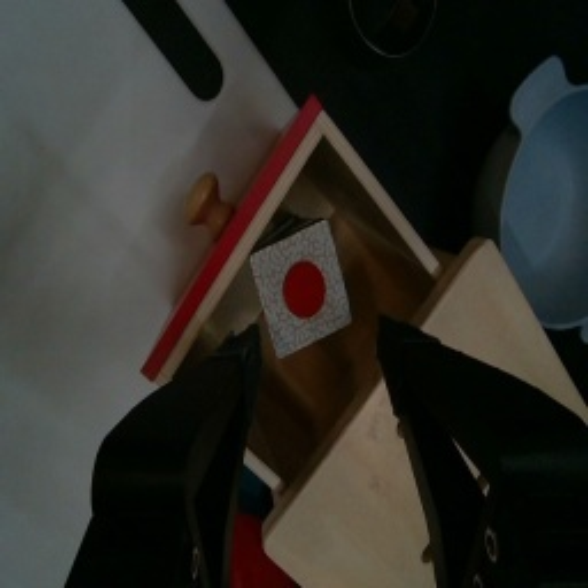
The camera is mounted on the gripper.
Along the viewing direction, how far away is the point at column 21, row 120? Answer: 8.1in
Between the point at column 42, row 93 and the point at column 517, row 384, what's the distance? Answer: 10.1in
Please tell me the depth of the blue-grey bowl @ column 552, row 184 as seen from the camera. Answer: 12.1in
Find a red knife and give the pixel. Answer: red knife not visible
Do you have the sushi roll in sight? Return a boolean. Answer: false
